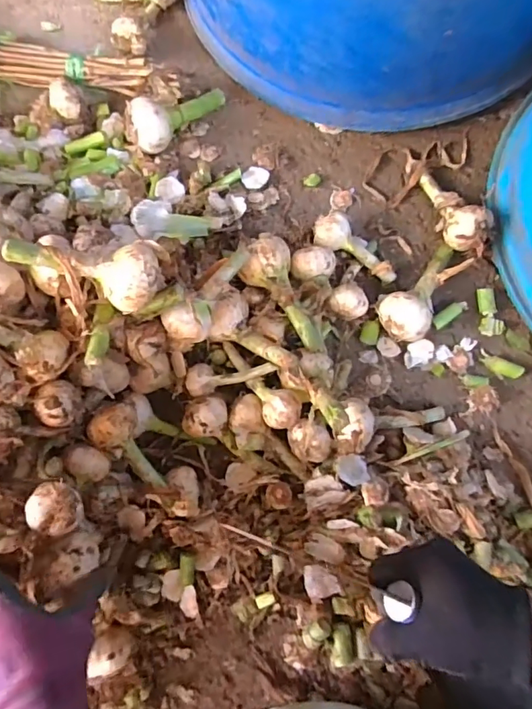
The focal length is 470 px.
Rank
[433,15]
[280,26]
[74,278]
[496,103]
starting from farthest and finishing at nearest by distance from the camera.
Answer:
[496,103] → [280,26] → [433,15] → [74,278]

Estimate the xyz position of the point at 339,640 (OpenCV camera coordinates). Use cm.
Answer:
(7.4, 28.9, 48.8)

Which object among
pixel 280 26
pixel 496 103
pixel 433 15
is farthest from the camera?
pixel 496 103

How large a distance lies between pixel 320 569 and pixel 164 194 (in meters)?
0.47

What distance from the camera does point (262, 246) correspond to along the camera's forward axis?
51.9cm

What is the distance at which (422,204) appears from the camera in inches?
24.77

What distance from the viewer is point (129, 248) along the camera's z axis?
1.385ft

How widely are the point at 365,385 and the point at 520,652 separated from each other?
1.005 ft

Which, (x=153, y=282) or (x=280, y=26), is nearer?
(x=153, y=282)

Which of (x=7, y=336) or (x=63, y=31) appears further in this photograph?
(x=63, y=31)

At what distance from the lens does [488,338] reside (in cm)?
58.2

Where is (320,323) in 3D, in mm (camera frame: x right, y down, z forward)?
(65, -37, 565)

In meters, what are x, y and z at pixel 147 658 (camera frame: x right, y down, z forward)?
(-0.123, 0.313, 0.492)

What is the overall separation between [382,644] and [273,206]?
0.49 m

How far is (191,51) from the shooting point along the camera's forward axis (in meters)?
0.68

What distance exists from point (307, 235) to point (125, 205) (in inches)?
9.13

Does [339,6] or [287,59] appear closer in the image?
[339,6]

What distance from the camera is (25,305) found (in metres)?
0.46

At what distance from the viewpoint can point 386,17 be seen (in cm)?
47.6

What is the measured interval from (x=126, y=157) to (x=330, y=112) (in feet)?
0.91

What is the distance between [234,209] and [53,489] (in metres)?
0.39

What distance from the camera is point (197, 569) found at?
20.08 inches

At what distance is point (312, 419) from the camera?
49.7cm
